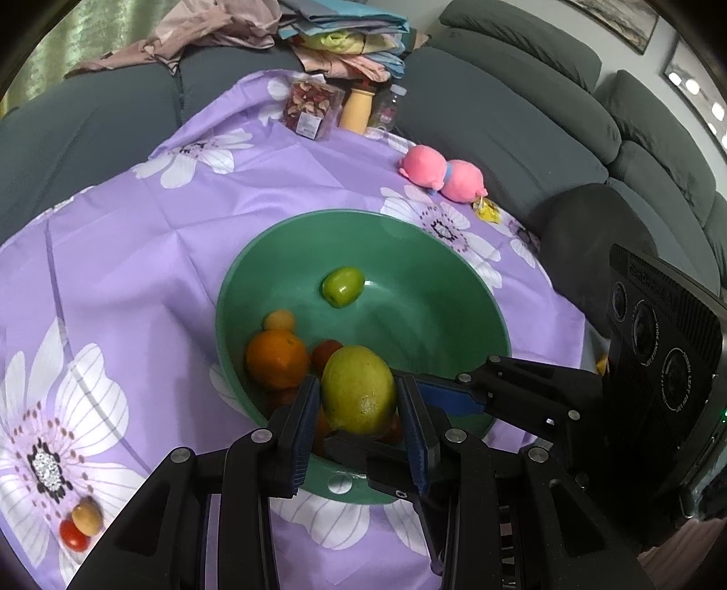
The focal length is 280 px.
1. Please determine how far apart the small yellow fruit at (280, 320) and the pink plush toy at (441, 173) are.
about 42.4 cm
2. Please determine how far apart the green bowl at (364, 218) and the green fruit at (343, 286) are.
about 6.2 cm
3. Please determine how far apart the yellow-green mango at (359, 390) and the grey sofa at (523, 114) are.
about 75.4 cm
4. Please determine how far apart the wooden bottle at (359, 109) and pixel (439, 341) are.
about 57.8 cm
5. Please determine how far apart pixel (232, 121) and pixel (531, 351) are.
about 63.0 cm
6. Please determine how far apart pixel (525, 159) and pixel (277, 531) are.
about 76.1 cm
